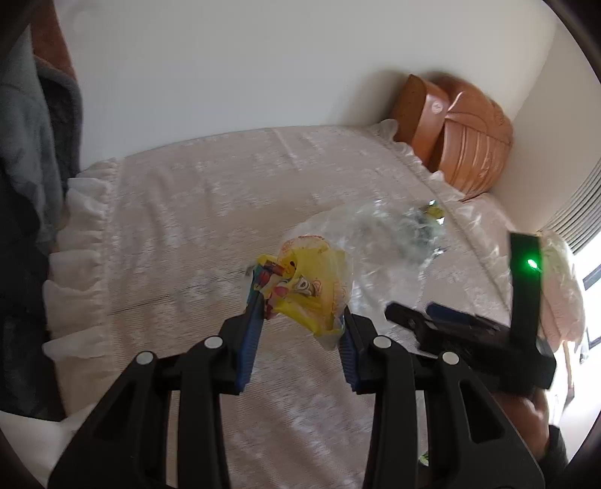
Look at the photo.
Question: Now find how far the spot at (241, 435) is from the spot at (130, 256).
a. 11.6cm b. 22.2cm
Answer: b

Question: Give the depth of the spot at (241, 435) relative to the camera.
a. 23.0cm b. 14.9cm
Answer: b

Question: Figure out the depth difference between the spot at (299, 353) and the closer spot at (198, 392)
a. 24.4cm b. 38.5cm c. 15.5cm d. 60.6cm
Answer: c

Question: Compute the depth of the spot at (130, 256) in camera coordinates.
a. 10.1cm b. 21.7cm
Answer: b

Question: What's the camera depth reading for the spot at (473, 270)?
a. 32.6cm b. 63.0cm c. 121.5cm d. 16.9cm
Answer: a

